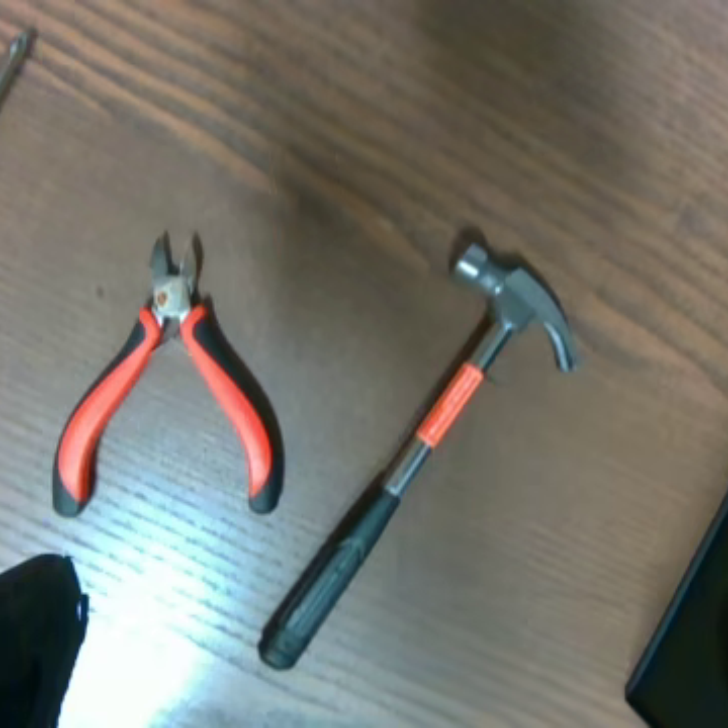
Find: distance between gripper tips and the hammer. Give it in cm.
Roughly 18.6 cm
